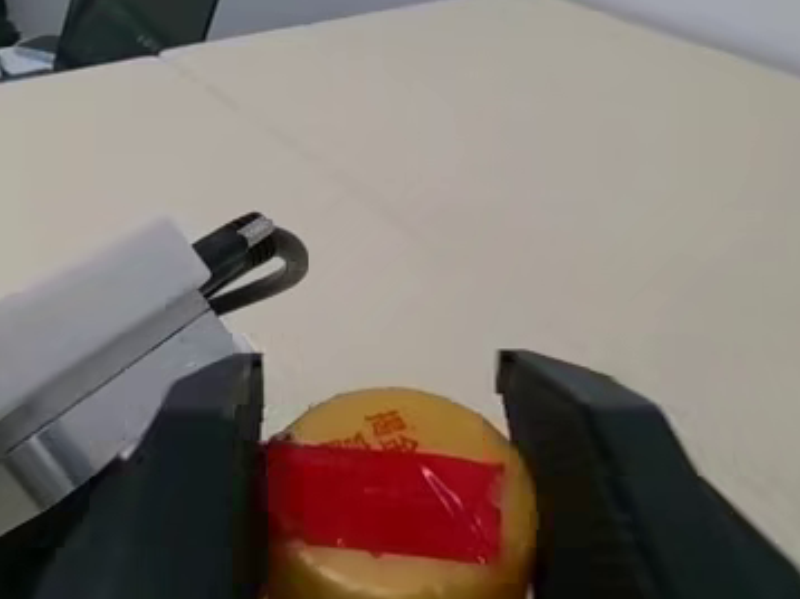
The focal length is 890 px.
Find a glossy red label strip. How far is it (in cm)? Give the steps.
Position in the image: (336, 497)
Edges: (269, 490), (498, 512)
Apparent size = sqrt((498 - 269)**2 + (512 - 490)**2) = 230 px
Actual size ~ 2.2 cm
Distance from the camera = focal length * actual size / apparent size = 890 * 2.2 / 230 = 8.5 cm
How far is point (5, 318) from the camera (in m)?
0.119
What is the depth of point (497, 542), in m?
0.081
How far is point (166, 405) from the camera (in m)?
0.083
